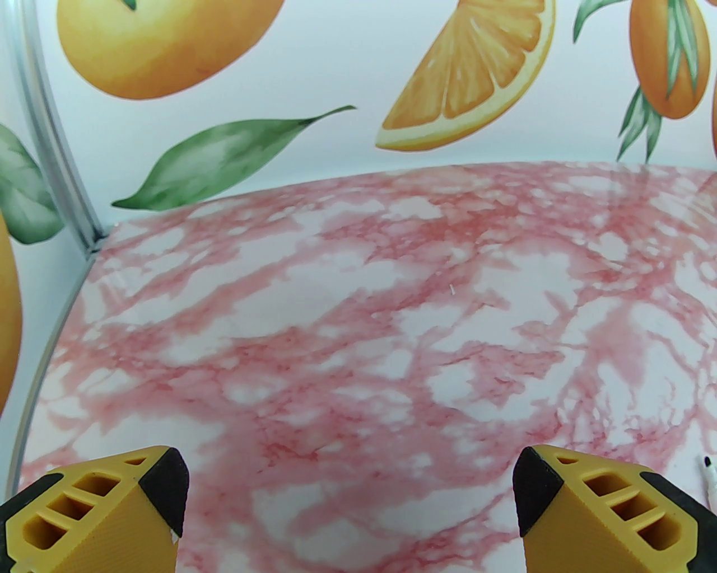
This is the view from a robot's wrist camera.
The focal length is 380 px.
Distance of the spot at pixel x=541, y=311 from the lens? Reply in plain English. Maybe 23.4 cm.
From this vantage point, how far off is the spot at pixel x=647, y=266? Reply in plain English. It's about 25.5 cm away.
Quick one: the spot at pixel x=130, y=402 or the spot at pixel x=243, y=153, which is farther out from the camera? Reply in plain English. The more distant is the spot at pixel x=243, y=153.
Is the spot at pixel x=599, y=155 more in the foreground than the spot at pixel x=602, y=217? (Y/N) N.
